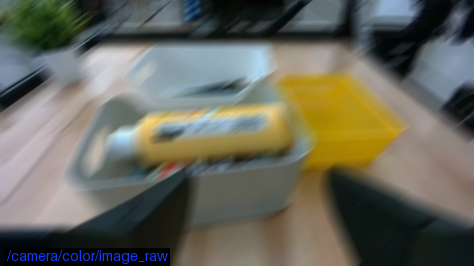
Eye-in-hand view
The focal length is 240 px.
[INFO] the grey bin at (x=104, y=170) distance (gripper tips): 18.0 cm
